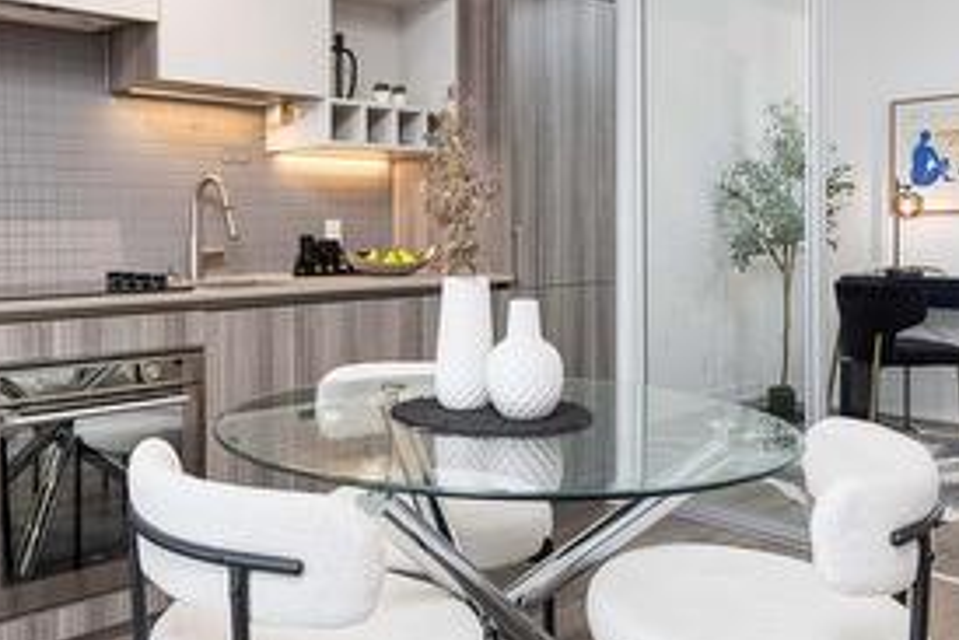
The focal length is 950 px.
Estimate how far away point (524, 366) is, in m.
1.855
